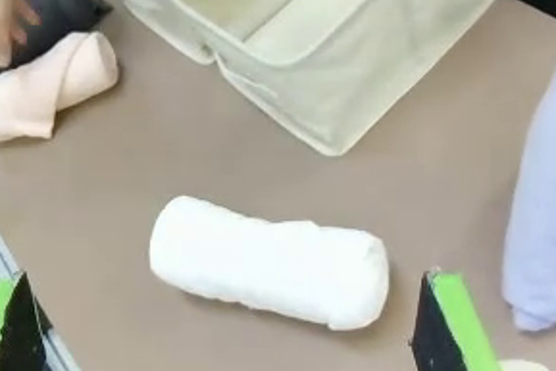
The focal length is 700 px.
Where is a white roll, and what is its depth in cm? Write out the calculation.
Position in the image: (303, 270)
Endpoints: (260, 309), (277, 224)
Span in the image = √((277 − 260)² + (309 − 224)²) = 87 px
Real span ≈ 7.5 cm
Depth = focal length × real span / span in the image = 700 × 7.5 / 87 = 60.3 cm
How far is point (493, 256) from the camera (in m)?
0.563
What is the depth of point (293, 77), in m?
0.604
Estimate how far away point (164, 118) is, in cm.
82.3
